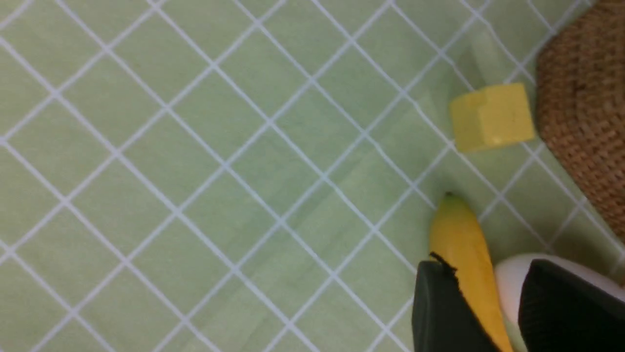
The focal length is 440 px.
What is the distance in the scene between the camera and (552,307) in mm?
99

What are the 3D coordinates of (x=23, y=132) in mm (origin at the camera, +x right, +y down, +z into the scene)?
(-163, -27, 247)

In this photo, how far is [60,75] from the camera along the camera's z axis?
0.255 m

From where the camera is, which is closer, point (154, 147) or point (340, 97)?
point (154, 147)

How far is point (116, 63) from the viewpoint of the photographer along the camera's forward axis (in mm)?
263

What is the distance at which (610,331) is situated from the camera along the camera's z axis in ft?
0.282

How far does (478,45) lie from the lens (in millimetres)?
326

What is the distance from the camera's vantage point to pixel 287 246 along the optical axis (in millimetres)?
285

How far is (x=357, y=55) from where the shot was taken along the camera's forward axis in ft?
1.011

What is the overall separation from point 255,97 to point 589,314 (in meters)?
0.235

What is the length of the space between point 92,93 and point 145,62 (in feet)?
0.116

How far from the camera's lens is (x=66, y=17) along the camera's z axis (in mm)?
260

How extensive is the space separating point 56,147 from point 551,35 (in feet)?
1.147

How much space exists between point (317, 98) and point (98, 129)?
137 mm

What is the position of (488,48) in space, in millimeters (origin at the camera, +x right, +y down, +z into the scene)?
(127, -98, 327)

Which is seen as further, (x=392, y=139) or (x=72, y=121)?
(x=392, y=139)

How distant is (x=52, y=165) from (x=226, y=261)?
11.3 centimetres

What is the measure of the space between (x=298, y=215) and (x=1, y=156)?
0.172 m

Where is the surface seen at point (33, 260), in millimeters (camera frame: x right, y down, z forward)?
(-158, 44, 248)

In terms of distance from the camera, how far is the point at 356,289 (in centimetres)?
29.0
